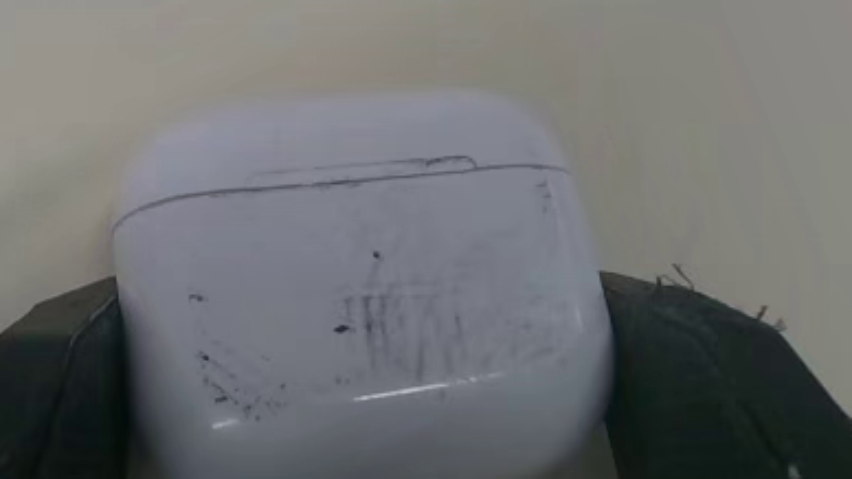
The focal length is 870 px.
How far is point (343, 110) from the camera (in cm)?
9.3
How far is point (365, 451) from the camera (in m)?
0.080
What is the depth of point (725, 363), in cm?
7.2
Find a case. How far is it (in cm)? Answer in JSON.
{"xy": [361, 293], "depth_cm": 8.3}
